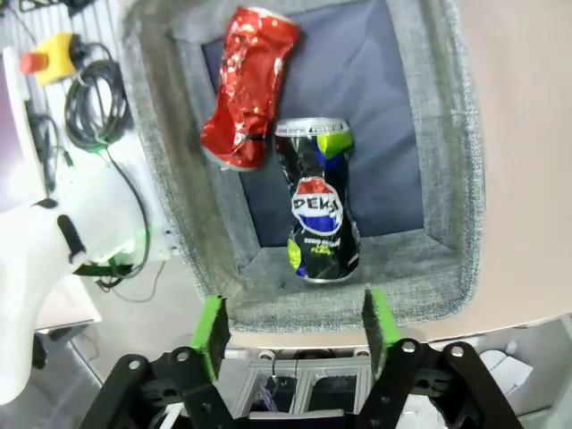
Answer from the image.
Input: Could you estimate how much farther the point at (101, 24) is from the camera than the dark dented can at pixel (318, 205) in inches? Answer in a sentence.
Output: Measured from the camera, the point at (101, 24) sits behind the dark dented can at pixel (318, 205) by 6.2 in.
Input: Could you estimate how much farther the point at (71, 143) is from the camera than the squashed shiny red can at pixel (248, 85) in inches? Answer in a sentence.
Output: Measured from the camera, the point at (71, 143) sits behind the squashed shiny red can at pixel (248, 85) by 9.5 in.
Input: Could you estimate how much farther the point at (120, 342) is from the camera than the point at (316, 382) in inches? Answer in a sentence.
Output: Measured from the camera, the point at (120, 342) sits behind the point at (316, 382) by 23.7 in.
